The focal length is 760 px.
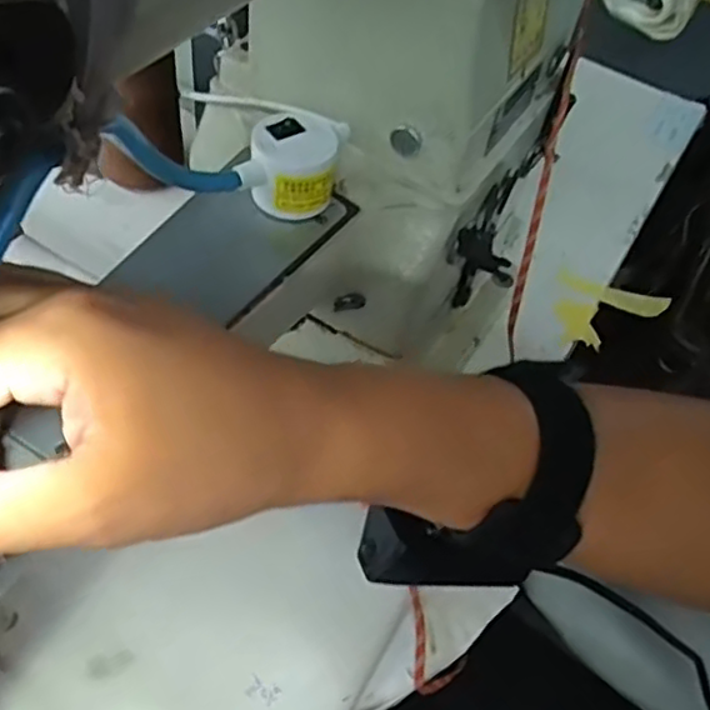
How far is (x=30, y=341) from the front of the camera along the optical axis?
20.5cm

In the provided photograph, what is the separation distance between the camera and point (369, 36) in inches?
12.84

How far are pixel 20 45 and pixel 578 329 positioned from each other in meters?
0.452

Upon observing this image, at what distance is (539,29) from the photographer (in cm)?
35.2

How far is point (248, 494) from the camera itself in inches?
8.64

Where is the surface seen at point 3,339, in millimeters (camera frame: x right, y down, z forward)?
(-96, -4, 207)

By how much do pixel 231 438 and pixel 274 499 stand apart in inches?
0.98

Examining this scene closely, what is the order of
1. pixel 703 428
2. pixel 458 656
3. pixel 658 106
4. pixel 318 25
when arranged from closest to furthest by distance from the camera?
1. pixel 703 428
2. pixel 318 25
3. pixel 458 656
4. pixel 658 106

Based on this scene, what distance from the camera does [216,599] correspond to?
0.363 m

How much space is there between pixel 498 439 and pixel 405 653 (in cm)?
17.6

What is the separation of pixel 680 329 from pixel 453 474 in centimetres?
39.3

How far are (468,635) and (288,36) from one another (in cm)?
31.4

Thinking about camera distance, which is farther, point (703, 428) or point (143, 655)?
point (143, 655)

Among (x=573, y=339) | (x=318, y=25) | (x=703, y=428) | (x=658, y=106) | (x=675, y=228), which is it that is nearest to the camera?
(x=703, y=428)

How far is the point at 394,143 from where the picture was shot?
34.4 centimetres

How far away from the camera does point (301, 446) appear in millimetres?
222

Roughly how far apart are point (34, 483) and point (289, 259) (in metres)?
0.148

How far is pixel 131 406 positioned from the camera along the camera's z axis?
206mm

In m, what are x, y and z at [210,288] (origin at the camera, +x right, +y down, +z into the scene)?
(-0.058, -0.027, 0.305)

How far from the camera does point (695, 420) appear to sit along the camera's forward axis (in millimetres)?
296

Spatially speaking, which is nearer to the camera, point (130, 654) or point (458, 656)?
point (130, 654)

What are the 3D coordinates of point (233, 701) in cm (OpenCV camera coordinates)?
(-5.5, 15.6, 34.0)
